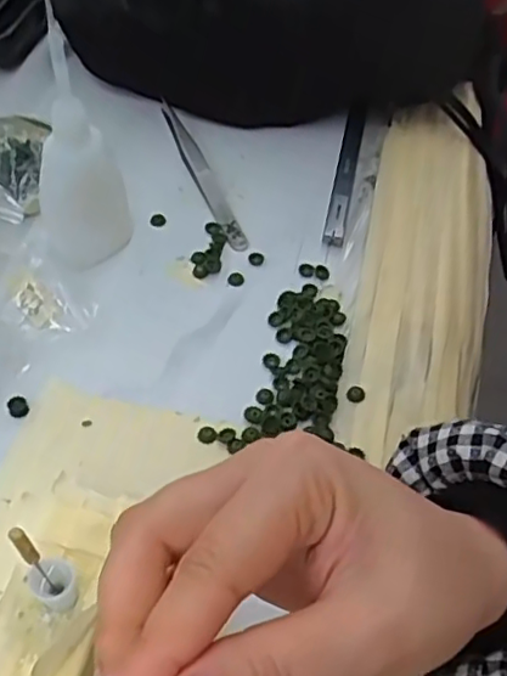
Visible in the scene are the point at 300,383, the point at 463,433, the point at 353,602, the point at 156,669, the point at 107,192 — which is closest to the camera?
the point at 156,669

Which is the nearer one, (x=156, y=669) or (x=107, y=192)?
(x=156, y=669)

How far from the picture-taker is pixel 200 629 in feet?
0.519

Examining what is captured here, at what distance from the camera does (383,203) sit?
16.02 inches

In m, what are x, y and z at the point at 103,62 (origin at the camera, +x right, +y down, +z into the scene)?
(-0.092, -0.168, 0.455)

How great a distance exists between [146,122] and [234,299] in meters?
0.152

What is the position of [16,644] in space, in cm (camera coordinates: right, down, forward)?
(-7.6, 9.8, 21.6)

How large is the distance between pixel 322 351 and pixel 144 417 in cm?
8.9

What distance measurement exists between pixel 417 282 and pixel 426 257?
0.019m

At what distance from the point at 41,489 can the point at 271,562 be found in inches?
4.54

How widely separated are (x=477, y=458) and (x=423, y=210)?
189mm

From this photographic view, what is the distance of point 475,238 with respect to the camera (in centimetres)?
40.2

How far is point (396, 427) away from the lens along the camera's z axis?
0.316 m

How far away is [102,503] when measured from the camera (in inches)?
9.86

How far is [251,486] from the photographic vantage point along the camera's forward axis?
0.182 meters

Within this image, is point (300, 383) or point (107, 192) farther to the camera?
point (107, 192)

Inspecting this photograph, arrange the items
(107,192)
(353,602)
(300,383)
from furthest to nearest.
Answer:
(107,192)
(300,383)
(353,602)

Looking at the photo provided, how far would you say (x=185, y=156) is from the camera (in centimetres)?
42.4

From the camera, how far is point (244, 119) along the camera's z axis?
44.7cm

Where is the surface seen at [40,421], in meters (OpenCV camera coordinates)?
(-0.094, 0.037, 0.308)

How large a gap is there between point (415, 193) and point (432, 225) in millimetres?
27

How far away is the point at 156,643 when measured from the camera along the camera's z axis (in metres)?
0.155
